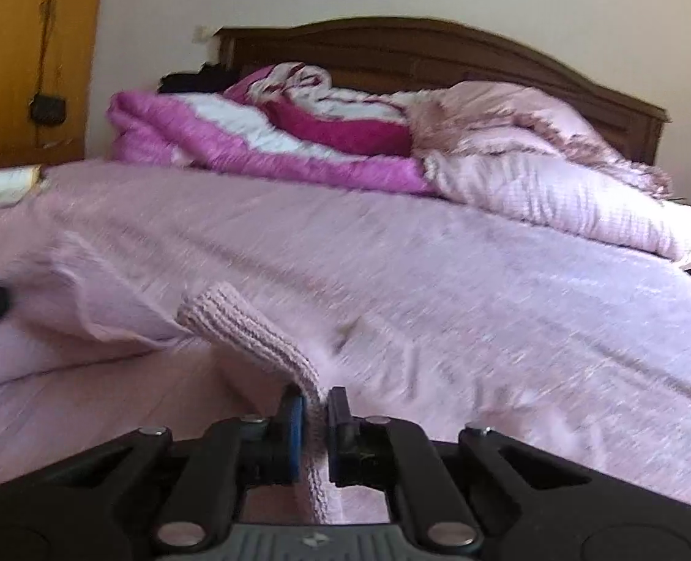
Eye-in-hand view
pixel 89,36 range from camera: 207.6 centimetres
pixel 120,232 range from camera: 53.8 centimetres
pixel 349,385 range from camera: 28.9 centimetres
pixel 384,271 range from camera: 54.3 centimetres
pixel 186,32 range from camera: 203.7 centimetres
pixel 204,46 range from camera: 204.4 centimetres
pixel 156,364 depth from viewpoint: 23.6 centimetres
